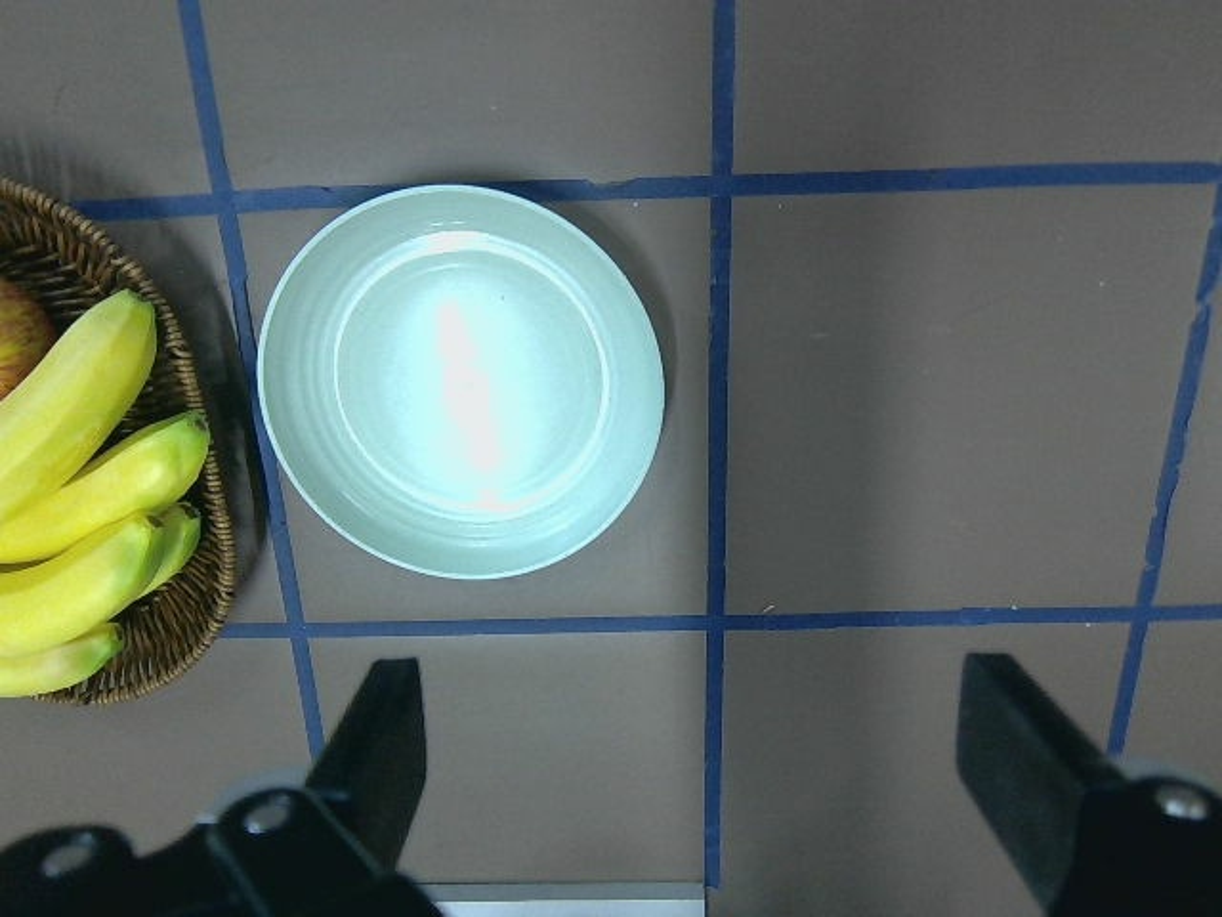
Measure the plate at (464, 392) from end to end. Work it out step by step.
Real size ~ 19.5 cm
Opposite edges: (258, 382), (663, 382)
Size in pixels = 663 - 258 = 405 px
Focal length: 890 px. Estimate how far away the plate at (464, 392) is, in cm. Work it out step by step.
Distance from the camera = focal length * real size / size in pixels = 890 * 19.5 / 405 = 42.9 cm
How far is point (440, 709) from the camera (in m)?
0.53
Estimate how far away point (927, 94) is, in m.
0.41
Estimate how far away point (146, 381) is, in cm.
40.9
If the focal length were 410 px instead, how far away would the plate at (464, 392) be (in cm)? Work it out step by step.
Distance from the camera = focal length * real size / size in pixels = 410 * 19.5 / 405 = 19.7 cm
